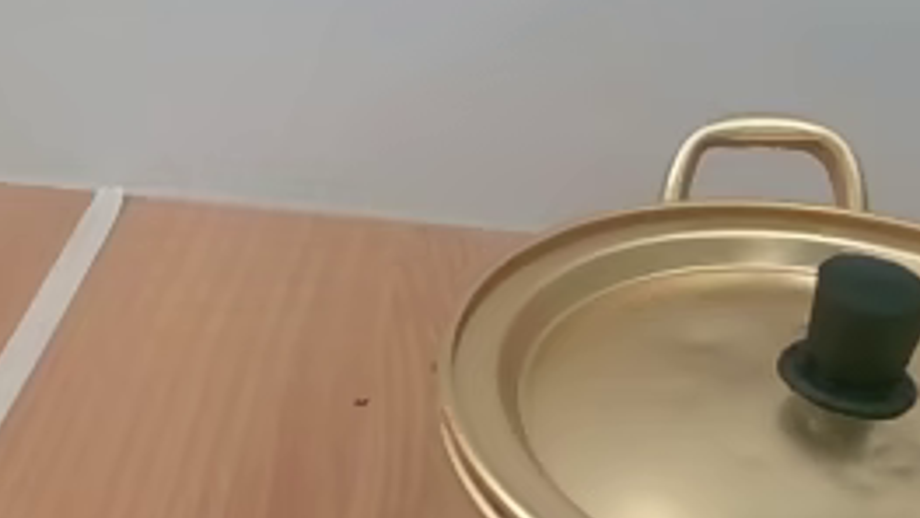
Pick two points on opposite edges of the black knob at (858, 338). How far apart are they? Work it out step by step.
Physical size ≈ 3.3 cm
Edges: (836, 415), (881, 260)
Size in pixels = √((881 - 836)² + (415 - 260)²) = 161 px
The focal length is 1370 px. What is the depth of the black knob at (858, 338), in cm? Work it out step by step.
Depth = focal length × physical size / size in pixels = 1370 × 3.3 / 161 = 28.1 cm
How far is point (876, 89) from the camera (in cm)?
45.6
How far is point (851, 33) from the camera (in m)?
0.446
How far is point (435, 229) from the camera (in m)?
0.497
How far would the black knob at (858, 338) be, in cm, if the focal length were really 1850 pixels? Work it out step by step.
Depth = focal length × physical size / size in pixels = 1850 × 3.3 / 161 = 37.9 cm
